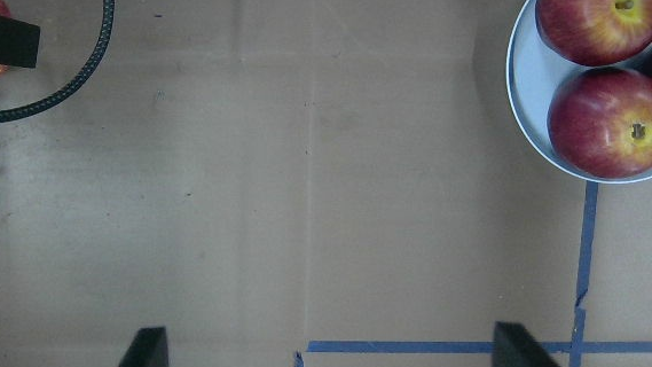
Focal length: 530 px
Question: What's the left-right and up-down distance between where the gripper is pointing and the plate at pixel (535, 70)? Answer in a sentence.
Answer: Go 17.8 cm to the right and 9.1 cm up.

Question: How far left or right of the fingertips is the apple at pixel (595, 5)? Tell me briefly.
Answer: For the apple at pixel (595, 5): 18.7 cm to the right.

Question: gripper pushed 31 cm where it points... still short of the apple at pixel (595, 5)?
Answer: no

Question: After going 60 cm forward, am I still short of the plate at pixel (535, 70)?
Answer: no

Question: how far up or down should you move the gripper, in its own frame, to line up on the apple at pixel (595, 5)? Answer in a sentence.
Answer: Jog 13.0 cm up.

